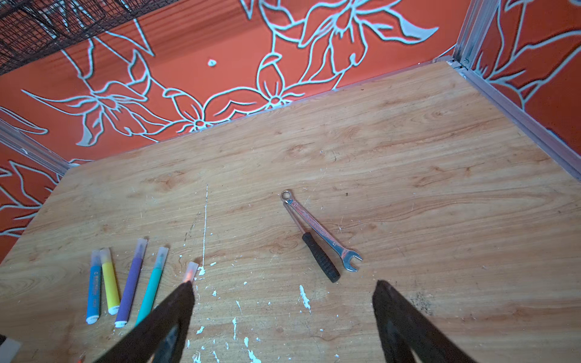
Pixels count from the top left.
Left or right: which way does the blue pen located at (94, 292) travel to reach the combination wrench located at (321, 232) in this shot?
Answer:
right
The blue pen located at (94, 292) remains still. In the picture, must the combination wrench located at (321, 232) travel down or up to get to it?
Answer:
down
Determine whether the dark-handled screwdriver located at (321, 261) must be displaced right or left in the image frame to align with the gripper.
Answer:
left
